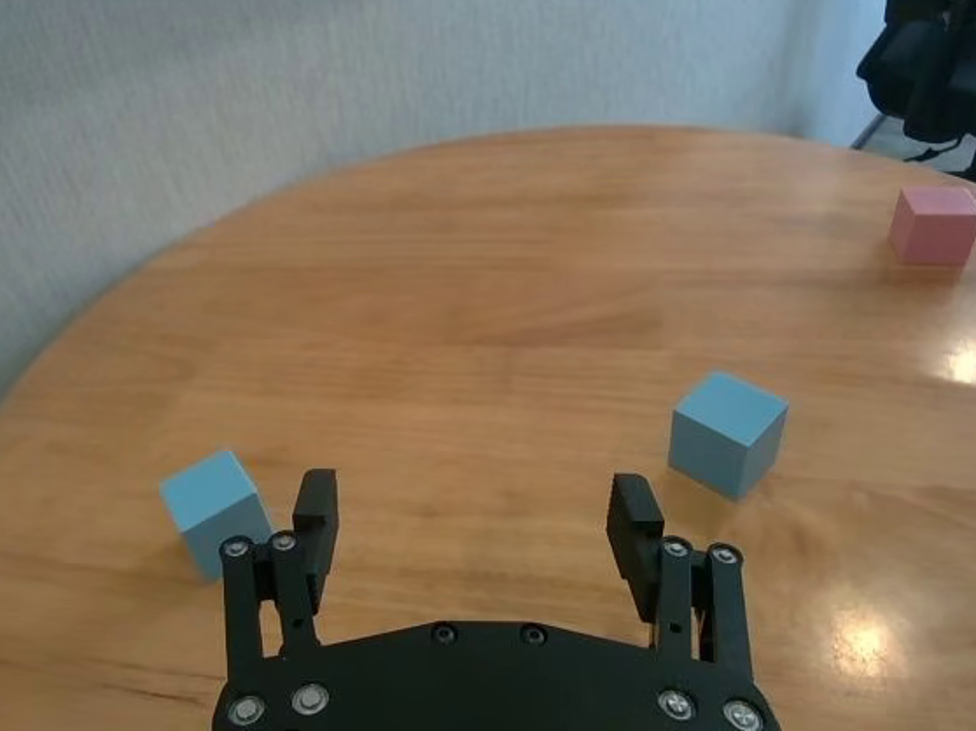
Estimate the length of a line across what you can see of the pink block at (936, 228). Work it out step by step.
True span ≈ 4.3 cm
Edge pixels: (936, 186), (936, 266)
Span in pixels = 266 - 186 = 80 px
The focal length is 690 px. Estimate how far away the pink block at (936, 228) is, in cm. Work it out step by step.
Distance = focal length × true span / span in pixels = 690 × 4.3 / 80 = 37.1 cm
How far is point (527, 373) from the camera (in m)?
0.332
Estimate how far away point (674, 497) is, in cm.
26.0
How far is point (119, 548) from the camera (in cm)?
27.5
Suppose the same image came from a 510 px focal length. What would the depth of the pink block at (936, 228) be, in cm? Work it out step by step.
Distance = focal length × true span / span in pixels = 510 × 4.3 / 80 = 27.4 cm
